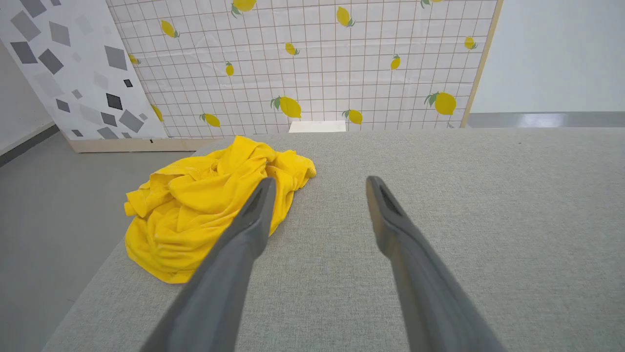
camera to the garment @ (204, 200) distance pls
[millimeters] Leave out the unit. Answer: 253
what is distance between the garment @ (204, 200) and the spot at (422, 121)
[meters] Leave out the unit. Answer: 0.922
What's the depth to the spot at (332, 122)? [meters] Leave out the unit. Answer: 0.974
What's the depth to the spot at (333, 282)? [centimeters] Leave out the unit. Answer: 22.3
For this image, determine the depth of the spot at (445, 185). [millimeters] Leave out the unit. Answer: 310
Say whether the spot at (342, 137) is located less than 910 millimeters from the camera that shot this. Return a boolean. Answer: true
